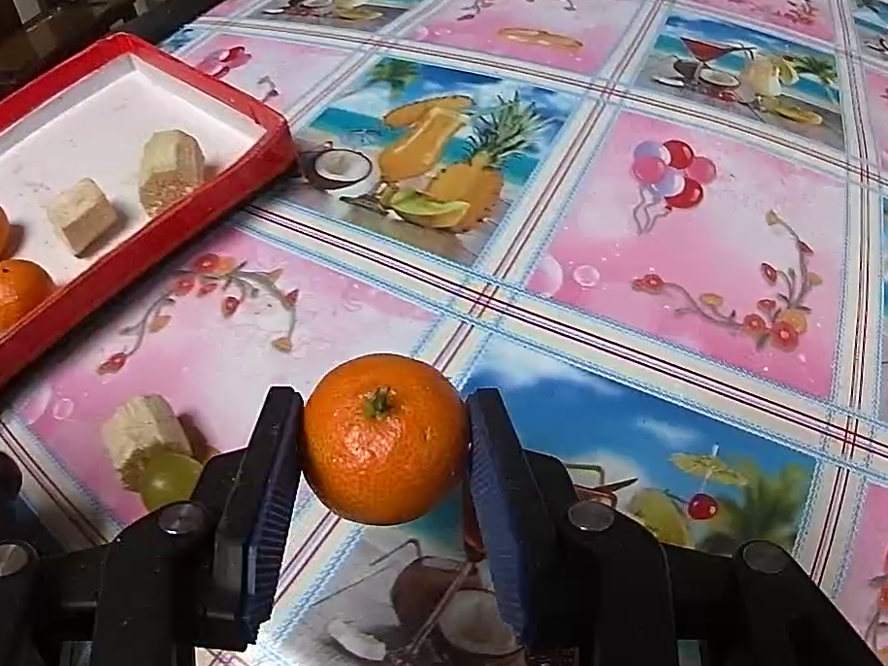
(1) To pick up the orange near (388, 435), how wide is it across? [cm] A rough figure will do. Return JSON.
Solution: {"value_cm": 3}
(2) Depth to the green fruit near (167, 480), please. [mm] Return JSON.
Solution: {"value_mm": 159}
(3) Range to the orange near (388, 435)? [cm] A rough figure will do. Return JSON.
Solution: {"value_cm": 10}
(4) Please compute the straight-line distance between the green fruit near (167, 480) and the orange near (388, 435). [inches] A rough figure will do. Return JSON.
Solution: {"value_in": 4}
